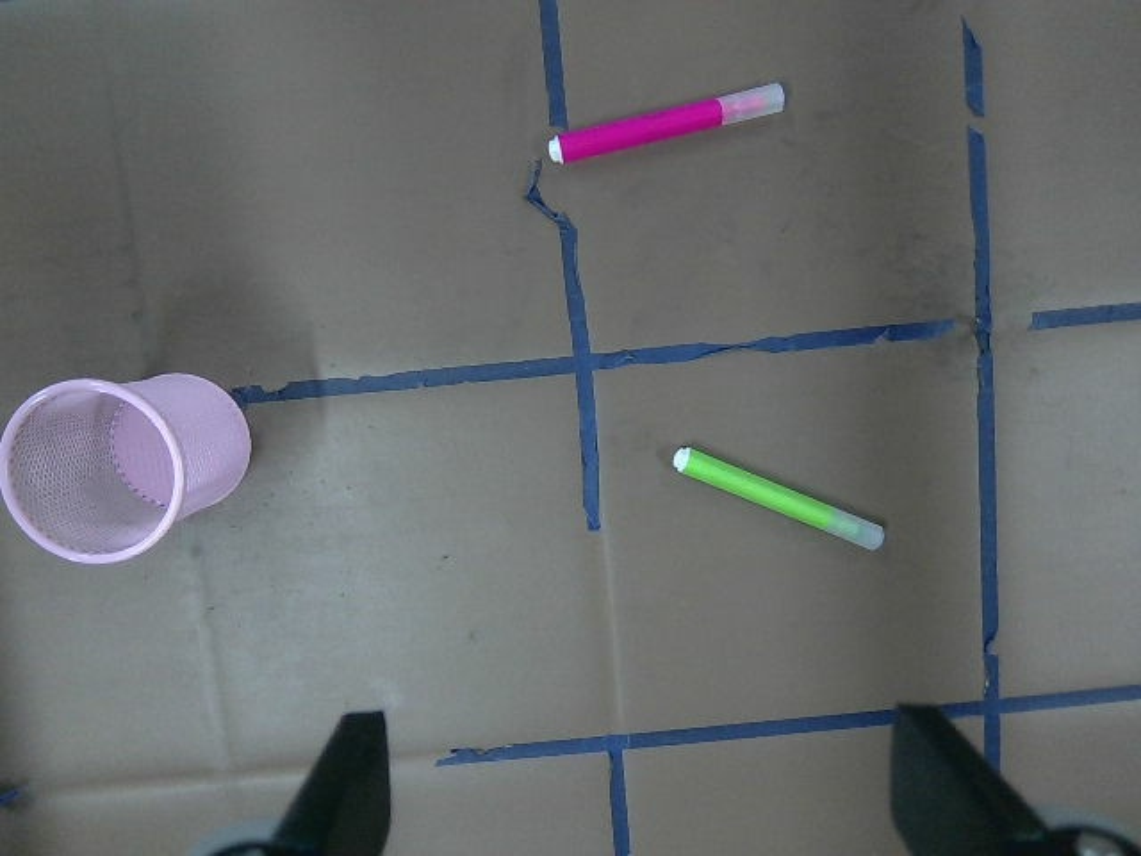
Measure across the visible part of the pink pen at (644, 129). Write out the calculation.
Actual size ≈ 13.7 cm
Endpoints: (547, 152), (783, 97)
Apparent size = √((783 − 547)² + (152 − 97)²) = 242 px
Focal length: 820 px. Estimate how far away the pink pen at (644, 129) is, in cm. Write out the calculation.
Depth = focal length × actual size ÷ apparent size = 820 × 13.7 ÷ 242 = 46.4 cm
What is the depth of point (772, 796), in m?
0.526
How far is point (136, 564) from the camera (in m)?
0.501
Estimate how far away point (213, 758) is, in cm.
51.8
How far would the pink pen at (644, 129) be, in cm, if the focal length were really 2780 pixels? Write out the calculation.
Depth = focal length × actual size ÷ apparent size = 2780 × 13.7 ÷ 242 = 157.4 cm
